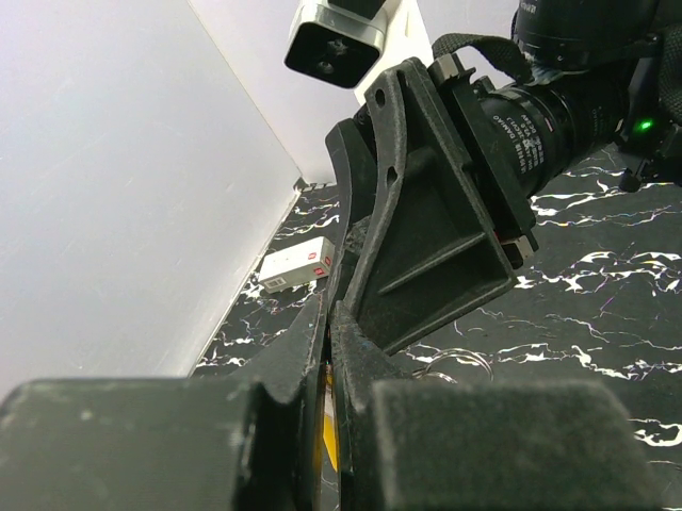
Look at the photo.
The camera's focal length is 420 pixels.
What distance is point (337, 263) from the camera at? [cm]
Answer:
19.3 cm
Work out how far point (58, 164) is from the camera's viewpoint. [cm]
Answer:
53.0 cm
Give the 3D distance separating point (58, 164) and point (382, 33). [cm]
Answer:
50.6 cm
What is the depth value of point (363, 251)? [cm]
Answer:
16.4 cm
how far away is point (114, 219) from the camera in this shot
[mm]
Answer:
583 mm
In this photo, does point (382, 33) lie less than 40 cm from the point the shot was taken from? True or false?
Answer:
True
